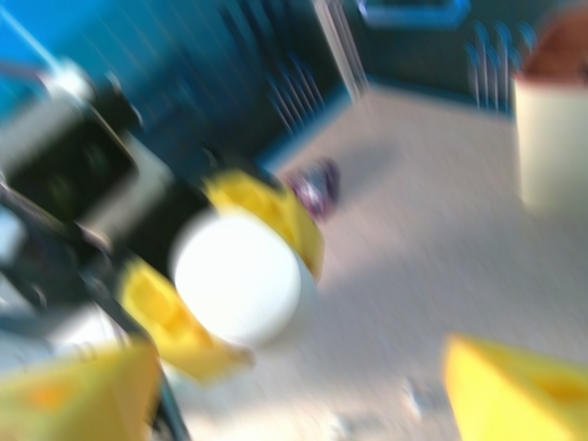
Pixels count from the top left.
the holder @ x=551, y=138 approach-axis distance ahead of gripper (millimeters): 312
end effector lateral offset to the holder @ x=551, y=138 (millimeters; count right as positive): 269
